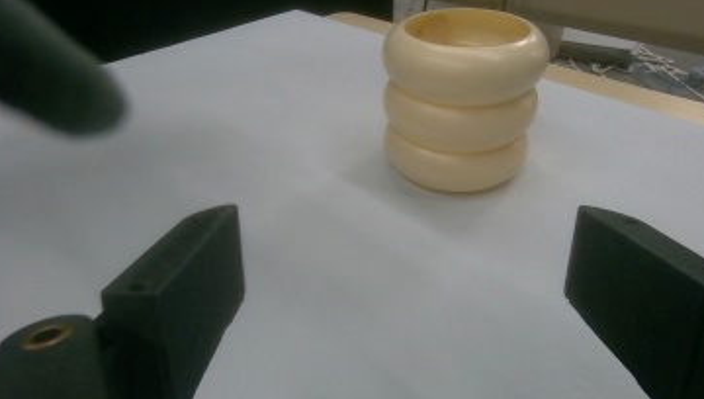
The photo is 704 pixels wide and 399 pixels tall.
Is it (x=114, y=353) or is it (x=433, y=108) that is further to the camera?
(x=433, y=108)

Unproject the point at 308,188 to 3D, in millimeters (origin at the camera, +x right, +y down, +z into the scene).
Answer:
(-31, -8, 306)

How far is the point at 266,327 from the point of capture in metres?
0.218

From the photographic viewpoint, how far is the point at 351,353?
203 mm

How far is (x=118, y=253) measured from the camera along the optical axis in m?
0.267

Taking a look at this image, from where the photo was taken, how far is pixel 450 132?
0.257 meters

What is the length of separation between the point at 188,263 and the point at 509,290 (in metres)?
0.192

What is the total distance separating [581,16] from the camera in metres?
1.328

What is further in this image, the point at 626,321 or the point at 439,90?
the point at 439,90

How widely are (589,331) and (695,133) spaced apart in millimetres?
240

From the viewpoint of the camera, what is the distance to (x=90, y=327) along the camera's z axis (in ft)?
0.212

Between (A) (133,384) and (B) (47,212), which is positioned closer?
(A) (133,384)

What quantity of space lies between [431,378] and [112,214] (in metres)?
0.238

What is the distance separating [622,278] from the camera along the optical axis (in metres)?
0.075

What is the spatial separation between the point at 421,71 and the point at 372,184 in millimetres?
92

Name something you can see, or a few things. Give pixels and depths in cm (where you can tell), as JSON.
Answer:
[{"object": "dark sleeve", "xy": [20, 63]}, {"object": "cup", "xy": [464, 100], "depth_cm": 24.3}]

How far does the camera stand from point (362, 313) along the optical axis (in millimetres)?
220

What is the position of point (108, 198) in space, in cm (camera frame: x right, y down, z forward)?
(-17.6, -0.1, 31.2)
